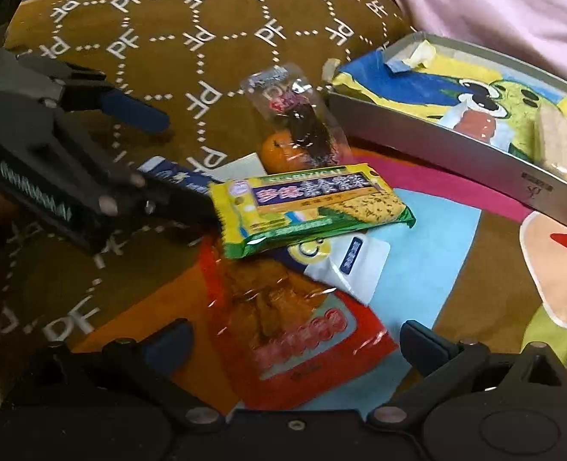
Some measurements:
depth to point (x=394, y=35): 32 centimetres.
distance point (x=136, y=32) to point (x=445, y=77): 34 centimetres.
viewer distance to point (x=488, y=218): 17 centimetres.
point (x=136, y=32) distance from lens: 25 centimetres.
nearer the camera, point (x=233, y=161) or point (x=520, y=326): Point (x=520, y=326).
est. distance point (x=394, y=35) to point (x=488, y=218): 27 centimetres.
